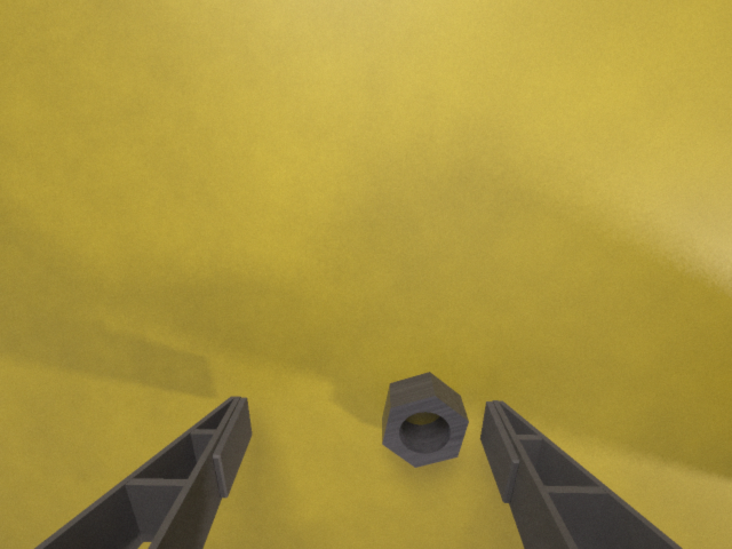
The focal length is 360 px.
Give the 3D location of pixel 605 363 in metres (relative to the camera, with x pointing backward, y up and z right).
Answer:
(-0.122, -0.030, 0.081)

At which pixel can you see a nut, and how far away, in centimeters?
(429, 435), 12.8 centimeters

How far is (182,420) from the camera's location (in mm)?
138

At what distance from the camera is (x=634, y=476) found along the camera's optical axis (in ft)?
0.447

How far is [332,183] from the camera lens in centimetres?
10.8

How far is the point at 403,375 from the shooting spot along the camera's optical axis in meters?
0.127

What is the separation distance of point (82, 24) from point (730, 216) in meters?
0.190

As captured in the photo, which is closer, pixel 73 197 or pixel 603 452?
pixel 73 197

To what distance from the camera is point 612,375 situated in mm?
123

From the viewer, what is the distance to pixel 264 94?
101 millimetres

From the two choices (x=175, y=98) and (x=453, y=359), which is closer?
(x=175, y=98)

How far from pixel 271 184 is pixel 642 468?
16.7cm

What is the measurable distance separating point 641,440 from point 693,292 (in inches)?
2.28

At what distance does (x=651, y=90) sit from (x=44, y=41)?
0.543 ft

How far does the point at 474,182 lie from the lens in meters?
0.106

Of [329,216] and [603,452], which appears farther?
[603,452]

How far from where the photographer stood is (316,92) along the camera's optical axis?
3.94 inches

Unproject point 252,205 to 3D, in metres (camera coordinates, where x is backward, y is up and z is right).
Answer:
(-0.111, 0.021, -0.035)
